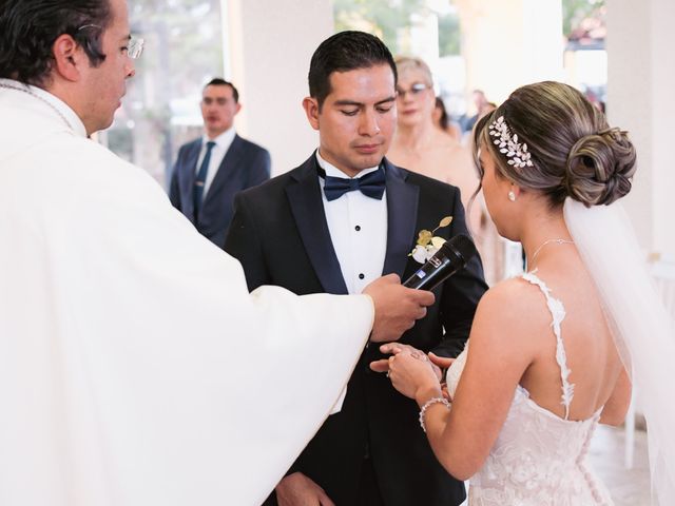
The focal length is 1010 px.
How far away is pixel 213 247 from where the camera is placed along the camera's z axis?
7.13 ft

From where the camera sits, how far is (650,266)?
5438mm

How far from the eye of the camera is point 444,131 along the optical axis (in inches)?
328

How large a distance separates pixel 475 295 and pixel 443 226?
8.4 inches

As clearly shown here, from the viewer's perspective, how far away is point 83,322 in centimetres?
199

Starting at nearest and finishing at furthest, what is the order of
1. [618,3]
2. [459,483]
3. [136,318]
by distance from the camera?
[136,318]
[459,483]
[618,3]

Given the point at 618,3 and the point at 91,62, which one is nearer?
the point at 91,62

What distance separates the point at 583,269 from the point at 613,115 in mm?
4060

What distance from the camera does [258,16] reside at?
6645mm

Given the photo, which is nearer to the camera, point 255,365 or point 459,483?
point 255,365

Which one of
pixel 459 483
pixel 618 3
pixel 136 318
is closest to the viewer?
pixel 136 318

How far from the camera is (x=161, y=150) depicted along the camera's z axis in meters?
10.3

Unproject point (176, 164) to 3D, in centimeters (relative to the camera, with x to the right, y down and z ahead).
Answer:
(-120, -65, 747)

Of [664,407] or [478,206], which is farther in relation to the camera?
[478,206]

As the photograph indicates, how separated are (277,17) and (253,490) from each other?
4974 millimetres

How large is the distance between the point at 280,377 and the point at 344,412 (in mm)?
577

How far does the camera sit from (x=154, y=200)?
210 cm

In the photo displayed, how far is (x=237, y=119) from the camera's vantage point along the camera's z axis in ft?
24.8

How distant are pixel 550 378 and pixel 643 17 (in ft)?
13.8

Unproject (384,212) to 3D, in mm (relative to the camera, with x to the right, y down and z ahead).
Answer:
(131, -113, 2805)

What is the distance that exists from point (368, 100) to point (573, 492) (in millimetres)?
1171

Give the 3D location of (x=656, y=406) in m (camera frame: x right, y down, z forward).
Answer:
(0.75, 0.36, 2.38)

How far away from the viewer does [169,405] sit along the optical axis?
2.04m
